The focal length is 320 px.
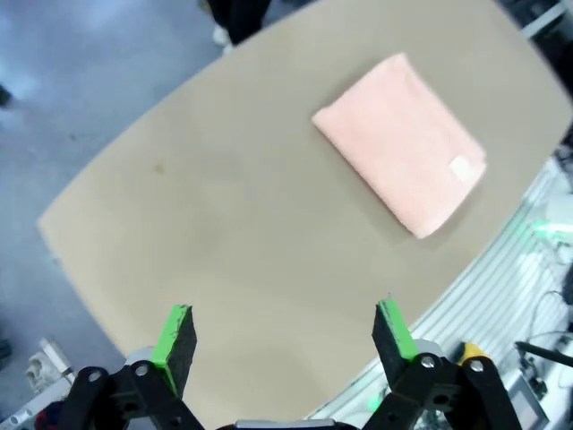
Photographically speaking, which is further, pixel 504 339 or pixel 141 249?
pixel 504 339

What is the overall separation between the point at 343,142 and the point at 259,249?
0.720 ft

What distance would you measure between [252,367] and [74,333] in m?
1.322

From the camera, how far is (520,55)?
0.604 metres

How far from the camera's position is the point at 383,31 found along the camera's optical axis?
0.571m

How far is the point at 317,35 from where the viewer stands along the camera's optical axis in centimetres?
55.9

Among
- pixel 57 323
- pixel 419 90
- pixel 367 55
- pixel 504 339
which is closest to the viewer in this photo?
pixel 419 90

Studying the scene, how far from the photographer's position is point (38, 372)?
116.5cm

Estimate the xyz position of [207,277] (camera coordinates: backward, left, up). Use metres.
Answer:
(-0.513, 0.128, -0.093)

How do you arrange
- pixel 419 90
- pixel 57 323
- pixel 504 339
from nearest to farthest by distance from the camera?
pixel 419 90, pixel 504 339, pixel 57 323

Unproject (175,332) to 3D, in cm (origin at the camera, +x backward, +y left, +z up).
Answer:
(-11.8, 4.4, -4.4)

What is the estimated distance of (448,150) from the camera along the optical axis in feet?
1.649

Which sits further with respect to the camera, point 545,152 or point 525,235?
point 525,235

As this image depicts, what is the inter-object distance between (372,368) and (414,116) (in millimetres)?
540

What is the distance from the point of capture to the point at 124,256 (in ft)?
1.652

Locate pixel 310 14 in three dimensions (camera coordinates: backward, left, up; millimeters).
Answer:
(-562, -49, 413)

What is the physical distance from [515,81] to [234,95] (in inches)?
25.94

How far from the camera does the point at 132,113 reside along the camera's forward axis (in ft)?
4.549

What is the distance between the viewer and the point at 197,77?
0.537m

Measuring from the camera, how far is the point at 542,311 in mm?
714

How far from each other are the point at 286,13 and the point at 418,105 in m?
1.329

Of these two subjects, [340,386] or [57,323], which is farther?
[57,323]

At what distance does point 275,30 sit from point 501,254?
0.756 metres
